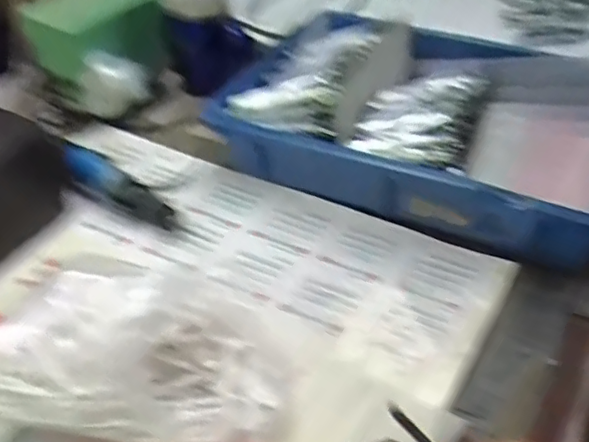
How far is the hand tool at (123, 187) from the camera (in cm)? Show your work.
Opposite edges: (64, 162), (175, 212)
Physical size across the line of sight ~ 12.9 cm
Apparent size = sqrt((175 - 64)**2 + (212 - 162)**2) = 122 px
Focal length ~ 590 px
Distance from the camera = focal length * physical size / apparent size = 590 * 12.9 / 122 = 62.4 cm
